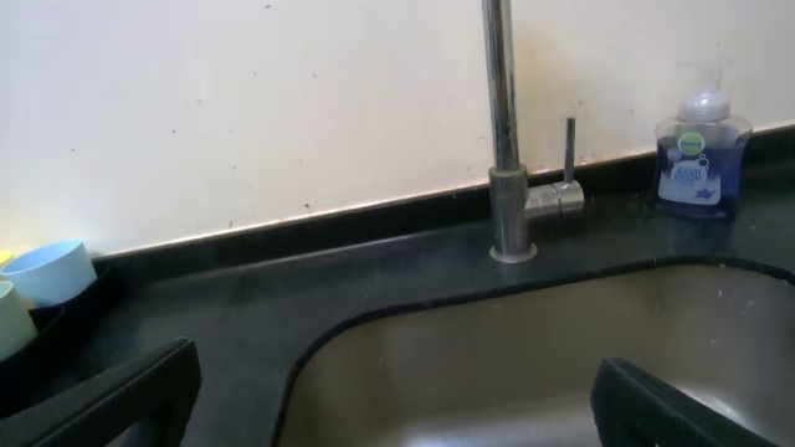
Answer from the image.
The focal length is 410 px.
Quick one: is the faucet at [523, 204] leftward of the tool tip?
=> No.
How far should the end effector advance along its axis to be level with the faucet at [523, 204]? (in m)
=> 0.291
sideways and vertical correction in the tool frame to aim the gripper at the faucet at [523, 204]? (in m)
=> right 0.120, then down 0.095
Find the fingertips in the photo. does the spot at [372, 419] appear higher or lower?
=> Lower.
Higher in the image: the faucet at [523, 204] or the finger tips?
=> The faucet at [523, 204].
